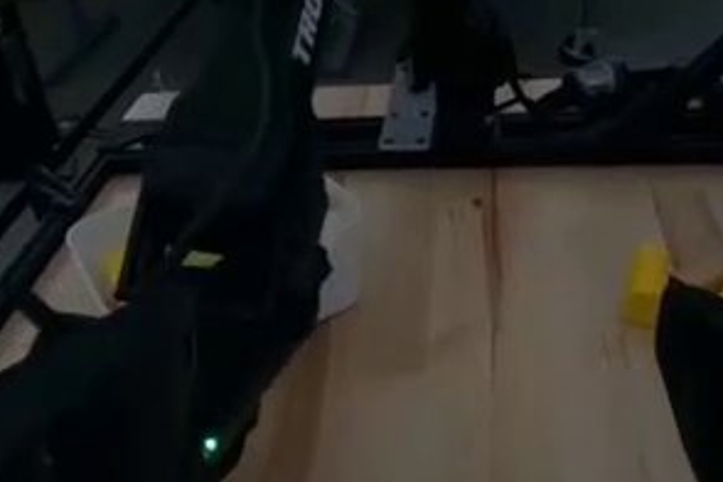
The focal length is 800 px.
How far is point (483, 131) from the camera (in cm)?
77.6
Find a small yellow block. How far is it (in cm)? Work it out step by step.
Location: (647, 269)
Opposite edges: (638, 325), (657, 243)
Size in the image = √((657 - 638)² + (325 - 243)²) = 84 px
Actual size ≈ 6.4 cm
Distance = focal length × actual size / size in the image = 800 × 6.4 / 84 = 61.0 cm
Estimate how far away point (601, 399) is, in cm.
51.7
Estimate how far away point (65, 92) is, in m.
3.078
